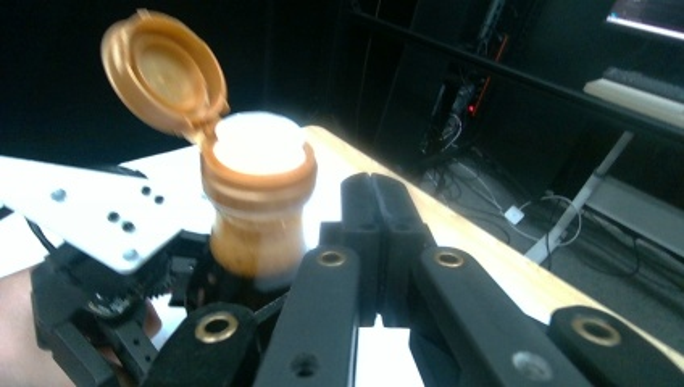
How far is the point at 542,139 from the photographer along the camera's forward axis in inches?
61.74

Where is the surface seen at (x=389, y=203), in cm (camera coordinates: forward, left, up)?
(9.2, -1.3, -0.3)

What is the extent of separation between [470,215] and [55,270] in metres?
1.682

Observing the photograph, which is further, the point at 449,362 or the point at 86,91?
the point at 86,91

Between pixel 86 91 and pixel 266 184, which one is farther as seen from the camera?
pixel 86 91

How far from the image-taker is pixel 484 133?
1887 millimetres

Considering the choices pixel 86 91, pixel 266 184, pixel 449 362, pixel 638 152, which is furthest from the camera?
pixel 638 152

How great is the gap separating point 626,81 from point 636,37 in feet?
0.929

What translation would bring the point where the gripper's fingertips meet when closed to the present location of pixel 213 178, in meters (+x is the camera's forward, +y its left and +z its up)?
(0.002, 0.051, 0.011)

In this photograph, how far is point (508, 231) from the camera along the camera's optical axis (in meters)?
1.611

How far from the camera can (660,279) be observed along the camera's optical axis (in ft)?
5.045

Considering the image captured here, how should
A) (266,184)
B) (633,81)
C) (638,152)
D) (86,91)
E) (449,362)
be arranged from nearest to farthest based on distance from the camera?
(449,362) < (266,184) < (86,91) < (633,81) < (638,152)

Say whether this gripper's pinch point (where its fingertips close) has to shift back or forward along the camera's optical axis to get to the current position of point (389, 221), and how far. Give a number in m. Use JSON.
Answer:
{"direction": "back", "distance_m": 0.030}

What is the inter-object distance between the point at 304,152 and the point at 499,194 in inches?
73.57

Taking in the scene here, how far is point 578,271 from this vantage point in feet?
4.908

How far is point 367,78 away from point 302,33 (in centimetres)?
30.7

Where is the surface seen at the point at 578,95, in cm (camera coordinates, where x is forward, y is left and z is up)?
(87.7, -59.7, 24.5)

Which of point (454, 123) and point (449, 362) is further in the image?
point (454, 123)

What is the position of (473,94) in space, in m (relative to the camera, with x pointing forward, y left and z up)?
(1.838, -0.694, 0.520)

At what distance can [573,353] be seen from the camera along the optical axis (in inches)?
2.08

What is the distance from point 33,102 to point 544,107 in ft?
5.813

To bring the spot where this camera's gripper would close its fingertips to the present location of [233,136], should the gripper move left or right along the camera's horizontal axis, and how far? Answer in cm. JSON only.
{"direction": "left", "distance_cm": 4.7}

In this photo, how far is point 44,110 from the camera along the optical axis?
2.729ft

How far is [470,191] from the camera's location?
1835mm

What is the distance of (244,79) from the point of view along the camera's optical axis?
1172mm

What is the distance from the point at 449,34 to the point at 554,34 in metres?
0.540

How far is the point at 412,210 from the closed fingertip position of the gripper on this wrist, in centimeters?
2.6
